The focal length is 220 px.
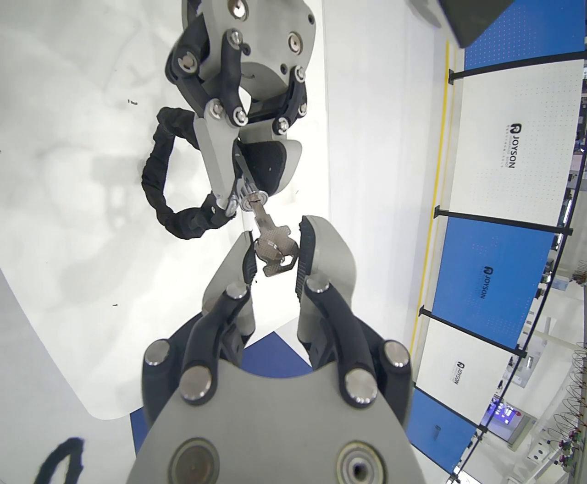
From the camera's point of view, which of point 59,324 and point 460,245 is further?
point 460,245

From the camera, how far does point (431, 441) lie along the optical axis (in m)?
3.440

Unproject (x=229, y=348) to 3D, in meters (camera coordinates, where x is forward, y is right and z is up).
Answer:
(0.074, -0.019, -0.039)

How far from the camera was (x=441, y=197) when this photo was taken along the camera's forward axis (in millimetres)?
2576

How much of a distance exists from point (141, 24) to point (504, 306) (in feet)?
11.878

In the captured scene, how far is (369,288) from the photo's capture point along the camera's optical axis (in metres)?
2.045

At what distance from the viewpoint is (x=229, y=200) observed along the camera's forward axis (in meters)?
0.138

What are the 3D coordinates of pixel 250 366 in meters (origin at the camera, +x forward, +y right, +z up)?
(0.549, -0.090, -0.336)

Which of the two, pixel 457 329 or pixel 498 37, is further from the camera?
pixel 457 329

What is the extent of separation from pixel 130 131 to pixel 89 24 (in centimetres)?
13.9

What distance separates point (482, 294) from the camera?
8.239ft

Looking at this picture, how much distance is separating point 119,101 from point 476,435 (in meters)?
5.255

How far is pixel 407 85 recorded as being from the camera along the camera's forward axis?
1636 millimetres

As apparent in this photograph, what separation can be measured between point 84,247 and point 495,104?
10.445 feet

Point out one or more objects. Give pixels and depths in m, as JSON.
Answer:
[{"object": "keyhole", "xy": [253, 198], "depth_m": 0.137}]

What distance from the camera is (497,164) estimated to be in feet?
6.799

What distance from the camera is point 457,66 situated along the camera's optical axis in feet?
6.440

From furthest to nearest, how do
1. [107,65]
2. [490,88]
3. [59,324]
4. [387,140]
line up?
[490,88], [387,140], [59,324], [107,65]
